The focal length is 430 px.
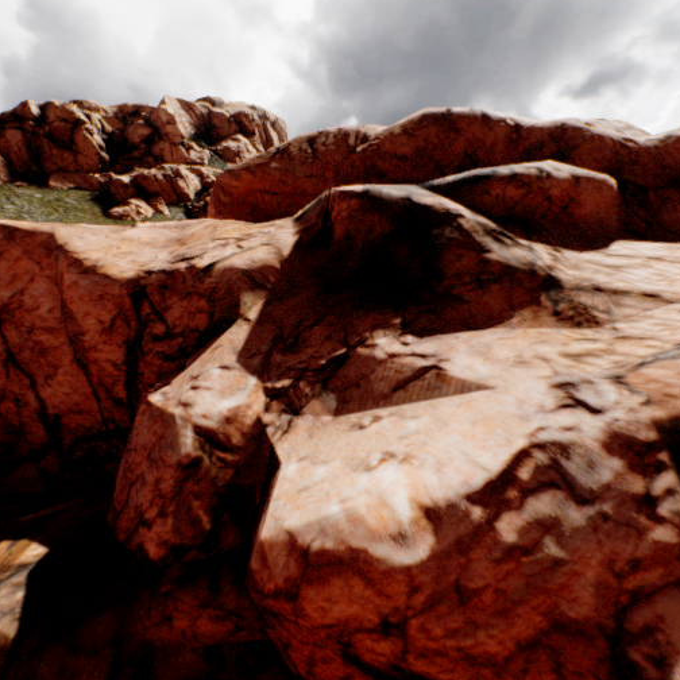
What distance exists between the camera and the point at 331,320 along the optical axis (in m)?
13.8

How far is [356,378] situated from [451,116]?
47.7ft

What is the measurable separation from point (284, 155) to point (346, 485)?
2010 cm

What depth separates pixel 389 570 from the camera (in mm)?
6333

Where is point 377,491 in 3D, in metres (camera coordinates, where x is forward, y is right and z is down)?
(7.34, 0.59, 2.46)

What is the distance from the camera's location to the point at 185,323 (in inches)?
576

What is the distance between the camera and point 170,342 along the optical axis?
48.5ft

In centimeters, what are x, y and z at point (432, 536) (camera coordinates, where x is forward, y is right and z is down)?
(649, 130, 278)

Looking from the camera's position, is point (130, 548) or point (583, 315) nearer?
point (130, 548)

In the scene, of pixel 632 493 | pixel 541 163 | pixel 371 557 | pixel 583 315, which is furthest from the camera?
pixel 541 163

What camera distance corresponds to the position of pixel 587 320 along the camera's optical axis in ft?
37.1

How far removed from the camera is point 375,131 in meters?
23.0

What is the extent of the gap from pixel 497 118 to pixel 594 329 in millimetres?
12579

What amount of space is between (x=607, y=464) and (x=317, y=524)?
15.4ft

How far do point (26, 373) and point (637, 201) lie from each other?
84.6ft

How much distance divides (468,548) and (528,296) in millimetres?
8069

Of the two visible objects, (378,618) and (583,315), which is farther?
(583,315)

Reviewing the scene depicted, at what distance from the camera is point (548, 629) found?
6.54 m

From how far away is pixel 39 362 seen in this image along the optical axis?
670 inches

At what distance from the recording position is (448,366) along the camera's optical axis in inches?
419

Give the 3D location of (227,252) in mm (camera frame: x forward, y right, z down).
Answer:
(15762, -4231, -3284)

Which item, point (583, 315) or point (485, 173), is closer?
point (583, 315)

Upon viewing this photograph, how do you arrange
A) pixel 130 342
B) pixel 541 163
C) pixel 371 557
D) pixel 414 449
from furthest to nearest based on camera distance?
pixel 541 163 → pixel 130 342 → pixel 414 449 → pixel 371 557
